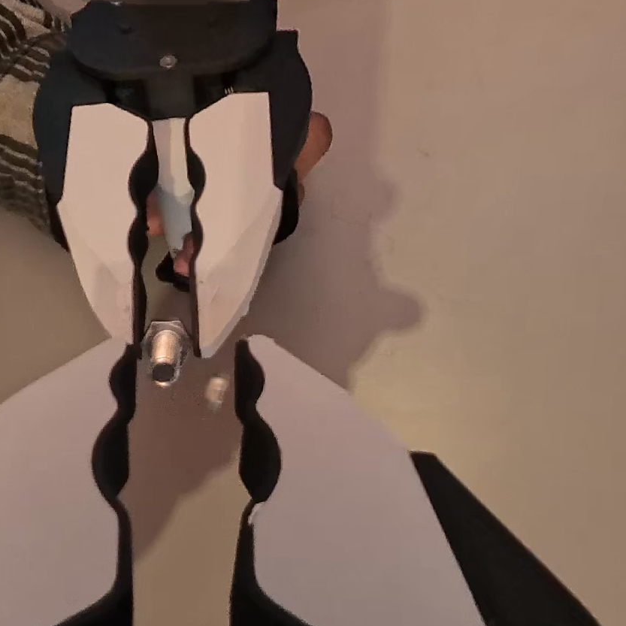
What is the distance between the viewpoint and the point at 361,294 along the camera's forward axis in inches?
13.74

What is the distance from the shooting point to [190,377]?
35.8 cm

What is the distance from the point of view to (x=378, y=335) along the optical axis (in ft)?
1.148

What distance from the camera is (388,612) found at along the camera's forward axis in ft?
0.226

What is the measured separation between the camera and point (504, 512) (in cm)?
35.2

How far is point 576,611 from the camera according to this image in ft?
0.243

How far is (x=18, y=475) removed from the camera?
0.079m

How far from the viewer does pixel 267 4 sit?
9.01 inches
